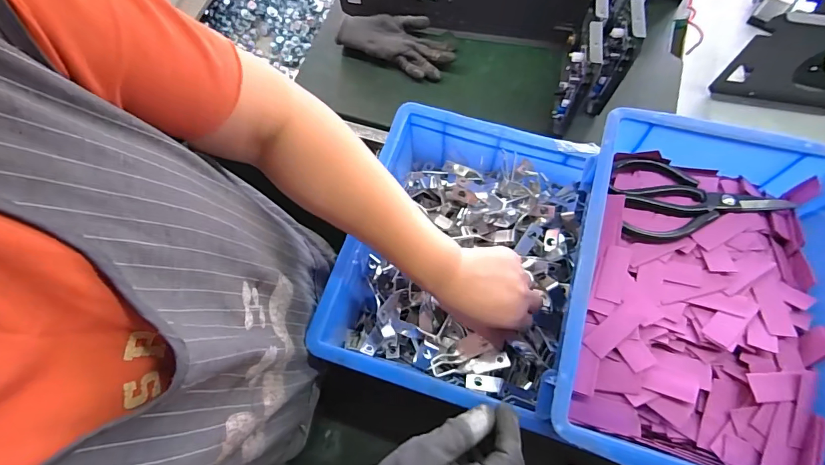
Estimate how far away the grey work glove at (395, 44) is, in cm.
67.7
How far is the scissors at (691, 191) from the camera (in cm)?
39.6
